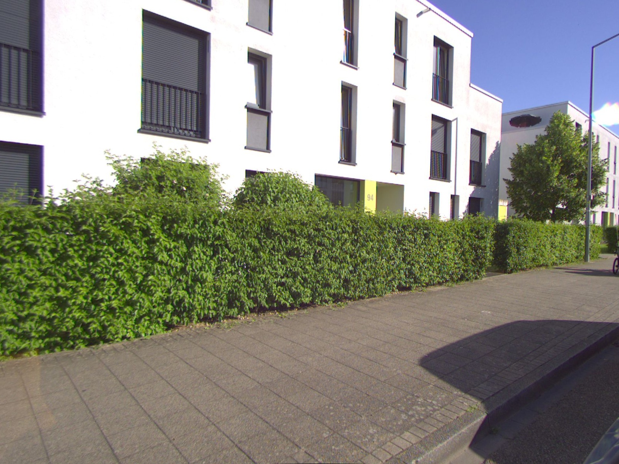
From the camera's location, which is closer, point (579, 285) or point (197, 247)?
point (197, 247)

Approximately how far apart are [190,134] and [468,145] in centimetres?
1188

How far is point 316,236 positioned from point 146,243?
8.11 ft

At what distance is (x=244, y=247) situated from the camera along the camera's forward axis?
17.3 feet

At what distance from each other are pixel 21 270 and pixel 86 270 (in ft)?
1.74

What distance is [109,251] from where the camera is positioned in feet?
13.7

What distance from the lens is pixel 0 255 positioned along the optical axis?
365cm

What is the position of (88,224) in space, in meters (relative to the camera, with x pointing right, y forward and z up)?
(-2.27, 4.03, 0.08)

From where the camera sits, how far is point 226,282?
5.10 meters

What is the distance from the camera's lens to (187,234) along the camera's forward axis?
186 inches

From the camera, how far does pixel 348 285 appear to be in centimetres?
662

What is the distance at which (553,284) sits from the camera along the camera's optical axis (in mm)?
8638

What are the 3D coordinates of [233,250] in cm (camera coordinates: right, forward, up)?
(-101, 515, -24)

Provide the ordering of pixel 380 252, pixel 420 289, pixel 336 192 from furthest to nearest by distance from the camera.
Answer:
pixel 336 192, pixel 420 289, pixel 380 252

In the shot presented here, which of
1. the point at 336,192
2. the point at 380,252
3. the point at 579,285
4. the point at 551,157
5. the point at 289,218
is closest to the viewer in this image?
the point at 289,218

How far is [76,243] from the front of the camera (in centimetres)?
403

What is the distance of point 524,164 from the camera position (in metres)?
16.8

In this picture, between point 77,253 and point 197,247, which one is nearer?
point 77,253

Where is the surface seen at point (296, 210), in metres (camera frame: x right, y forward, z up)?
(-0.19, 5.89, 0.31)

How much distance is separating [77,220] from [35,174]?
3884 millimetres

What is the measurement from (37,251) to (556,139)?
767 inches

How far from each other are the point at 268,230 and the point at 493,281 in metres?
6.14
